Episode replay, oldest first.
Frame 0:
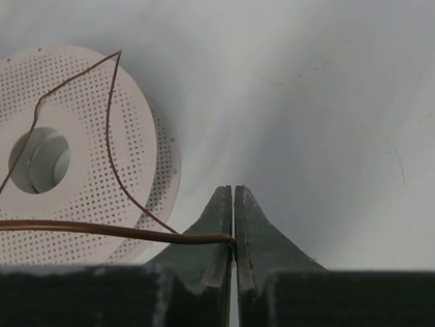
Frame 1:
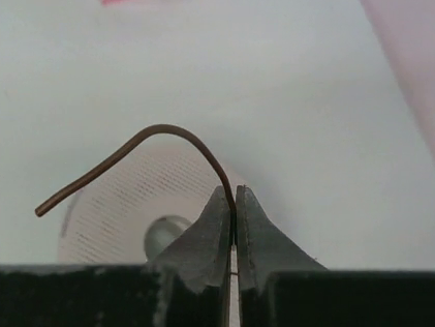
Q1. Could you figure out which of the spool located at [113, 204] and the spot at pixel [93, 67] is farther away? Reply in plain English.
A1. The spot at pixel [93, 67] is the more distant one.

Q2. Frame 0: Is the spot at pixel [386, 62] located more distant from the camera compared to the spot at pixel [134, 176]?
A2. Yes

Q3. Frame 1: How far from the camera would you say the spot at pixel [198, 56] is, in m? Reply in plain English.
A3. Depth: 0.546 m.

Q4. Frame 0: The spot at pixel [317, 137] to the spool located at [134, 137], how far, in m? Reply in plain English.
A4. Just about 0.161 m.

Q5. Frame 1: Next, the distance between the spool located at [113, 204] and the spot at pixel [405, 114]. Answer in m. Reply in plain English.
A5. approx 0.514 m

